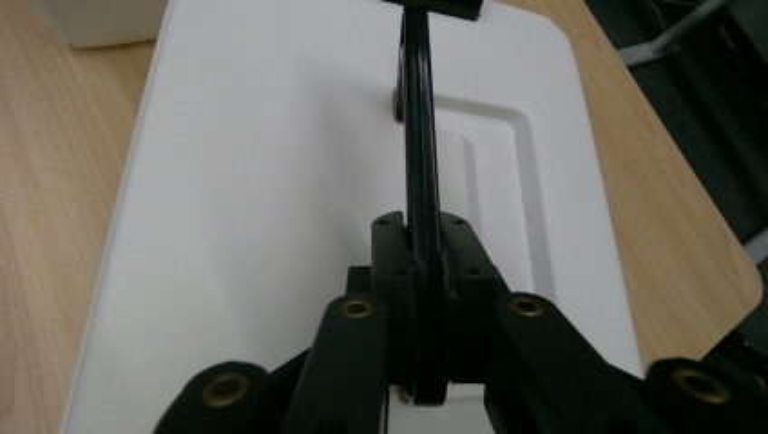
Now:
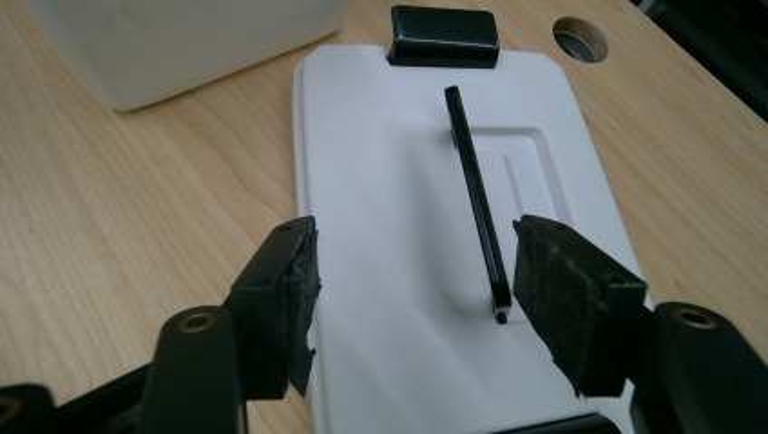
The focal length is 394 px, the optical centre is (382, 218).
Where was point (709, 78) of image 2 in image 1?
[663, 130]
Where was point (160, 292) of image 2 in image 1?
[77, 228]
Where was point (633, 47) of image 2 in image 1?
[600, 85]
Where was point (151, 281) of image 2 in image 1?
[70, 216]
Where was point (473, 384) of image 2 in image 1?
hidden
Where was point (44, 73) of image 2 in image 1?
out of view
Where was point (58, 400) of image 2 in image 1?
out of view
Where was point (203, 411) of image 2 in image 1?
on the gripper
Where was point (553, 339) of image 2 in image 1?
on the gripper
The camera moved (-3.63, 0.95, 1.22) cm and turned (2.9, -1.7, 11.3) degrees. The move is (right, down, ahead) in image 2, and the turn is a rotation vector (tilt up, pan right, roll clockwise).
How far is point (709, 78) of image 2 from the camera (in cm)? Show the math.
In image 1: (663, 130)
Lens distortion: small
Without the rotation = (663, 130) rotated by (-2.9, 1.7, -11.3) degrees = (656, 94)
Parallax in x = 656 - 709 = -53 px
Pixels from centre = 656 - 382 = 274 px
Depth = (focal length * move right - pixels from centre * move ahead) / parallax = (394 * (-3.63) - 274 * 1.22) / (-53) = (-1430.22 - 334.28) / (-53) = -1764.5 / (-53) = 33.3 cm
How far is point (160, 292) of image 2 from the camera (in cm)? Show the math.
In image 1: (77, 228)
Lens distortion: small
Without the rotation = (77, 228) rotated by (-2.9, 1.7, -11.3) degrees = (103, 305)
Parallax in x = 103 - 160 = -57 px
Pixels from centre = 103 - 382 = -279 px
Depth = (focal length * move right - pixels from centre * move ahead) / parallax = (394 * (-3.63) - (-279) * 1.22) / (-57) = (-1430.22 - (-340.38)) / (-57) = -1089.84 / (-57) = 19.1 cm
